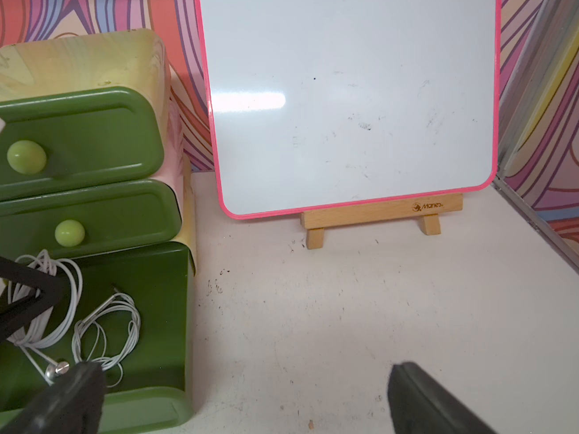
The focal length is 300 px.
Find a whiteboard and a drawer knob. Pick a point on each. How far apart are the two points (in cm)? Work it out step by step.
Whiteboard: at (349, 38), depth ≈ 34.6 cm
Drawer knob: at (25, 154), depth ≈ 22.5 cm
Difference in the image plane ≈ 32.2 cm
Depth difference = 34.6 - 22.5 = 12.1 cm
Straight-line distance = √(difference in the image plane² + depth difference²) = √(32.2² + 12.1²) = 34.4 cm
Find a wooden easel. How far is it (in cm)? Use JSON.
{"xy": [426, 208], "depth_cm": 37.5}
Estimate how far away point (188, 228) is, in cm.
35.2
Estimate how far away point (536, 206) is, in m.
0.461
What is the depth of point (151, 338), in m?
0.317
